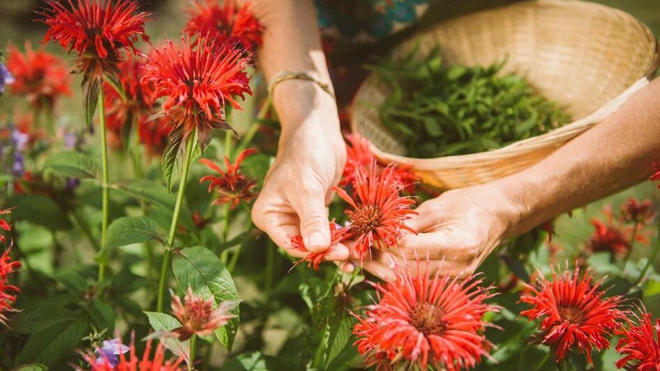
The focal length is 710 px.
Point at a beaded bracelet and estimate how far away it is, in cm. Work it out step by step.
Pixel: (296, 77)
Opposite edges: (271, 79), (329, 85)
Apparent span = √((329 - 271)² + (85 - 79)²) = 58 px
True span ≈ 5.8 cm
Distance from the camera = focal length · true span / apparent span = 710 · 5.8 / 58 = 71.0 cm
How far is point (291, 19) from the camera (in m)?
0.744
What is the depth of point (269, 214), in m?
0.605
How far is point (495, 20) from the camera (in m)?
0.931
